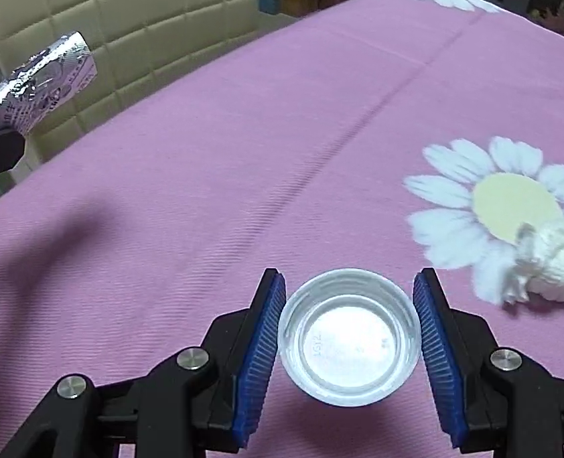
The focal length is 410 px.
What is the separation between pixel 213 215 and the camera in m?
0.213

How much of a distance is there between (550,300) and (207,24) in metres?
0.546

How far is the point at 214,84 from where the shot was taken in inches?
11.39

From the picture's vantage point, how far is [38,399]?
148 mm

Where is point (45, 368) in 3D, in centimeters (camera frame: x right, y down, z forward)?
(-10.8, 6.4, 15.7)

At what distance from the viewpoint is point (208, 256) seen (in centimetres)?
19.7

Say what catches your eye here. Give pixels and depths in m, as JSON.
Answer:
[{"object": "white cap", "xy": [349, 338], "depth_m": 0.112}, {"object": "daisy", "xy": [505, 204], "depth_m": 0.218}]

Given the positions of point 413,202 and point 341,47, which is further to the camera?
point 341,47

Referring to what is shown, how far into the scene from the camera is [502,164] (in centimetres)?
23.9

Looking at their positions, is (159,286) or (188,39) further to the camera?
(188,39)

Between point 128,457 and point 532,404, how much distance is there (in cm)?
13.7

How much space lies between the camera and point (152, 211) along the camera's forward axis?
0.214 meters

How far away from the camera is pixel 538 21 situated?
2.272 m

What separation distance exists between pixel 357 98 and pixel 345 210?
0.349ft

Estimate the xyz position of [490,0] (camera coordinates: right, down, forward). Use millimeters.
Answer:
(1512, -1697, 2446)

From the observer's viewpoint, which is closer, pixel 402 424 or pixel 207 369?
pixel 207 369

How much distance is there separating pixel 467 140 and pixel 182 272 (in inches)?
7.85

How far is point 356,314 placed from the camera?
0.381 ft
